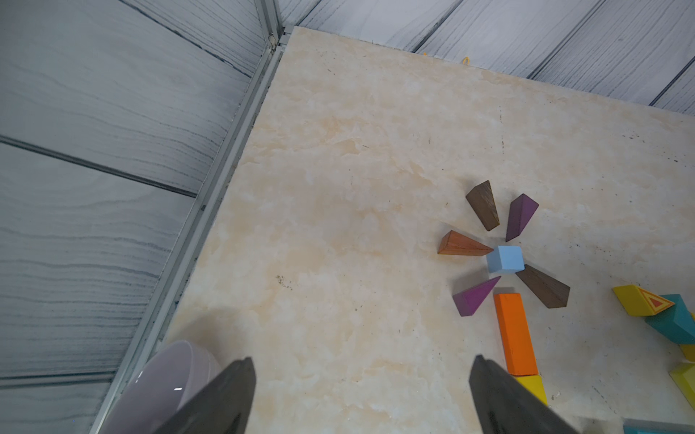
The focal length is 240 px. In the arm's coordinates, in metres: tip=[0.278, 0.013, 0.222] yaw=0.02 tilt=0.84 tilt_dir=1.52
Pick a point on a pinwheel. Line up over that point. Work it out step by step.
Pinwheel: pixel (504, 247)
Going straight down, the gripper lands at: (342, 342)
Offset right in the picture ≈ 0.205 m
Offset up in the picture ≈ 0.105 m
Picture right, in the arm's axes = (cos(yaw), sin(yaw)) = (cos(0.02), sin(0.02)) = (1.000, 0.020)
Picture up, in the arm's axes = (-sin(yaw), cos(yaw)) = (-0.020, 1.000)
Move = offset right × picture right + offset up × picture up = 0.205 × (1.000, 0.020) + 0.105 × (-0.020, 1.000) = (0.203, 0.109) m
New position = tip + move = (0.278, 0.013) + (0.203, 0.109) = (0.481, 0.122) m
Distance to move = √(0.203² + 0.109²) = 0.230 m
Lined up already (within 0.02 m)? 0.230 ≥ 0.02, so no
